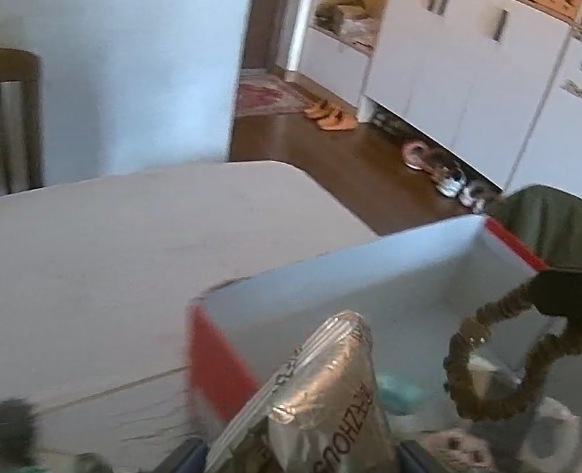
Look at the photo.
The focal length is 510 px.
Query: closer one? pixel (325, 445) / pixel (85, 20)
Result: Pixel (325, 445).
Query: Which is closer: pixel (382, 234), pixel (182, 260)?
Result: Pixel (182, 260).
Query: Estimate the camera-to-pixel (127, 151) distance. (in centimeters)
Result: 130.1 centimetres.
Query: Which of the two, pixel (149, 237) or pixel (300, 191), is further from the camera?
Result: Pixel (300, 191).
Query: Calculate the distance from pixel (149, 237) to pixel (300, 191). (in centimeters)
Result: 19.7 centimetres.
